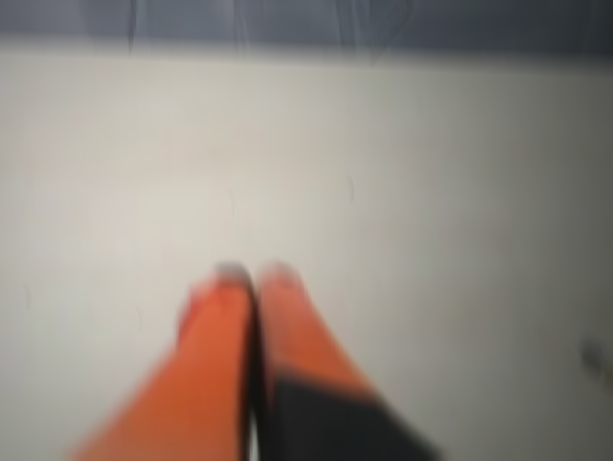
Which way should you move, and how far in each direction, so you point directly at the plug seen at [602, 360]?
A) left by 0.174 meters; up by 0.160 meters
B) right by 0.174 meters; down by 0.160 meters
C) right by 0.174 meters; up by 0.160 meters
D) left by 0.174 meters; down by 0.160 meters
B) right by 0.174 meters; down by 0.160 meters
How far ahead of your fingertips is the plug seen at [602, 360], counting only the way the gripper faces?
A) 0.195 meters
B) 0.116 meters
A) 0.195 meters
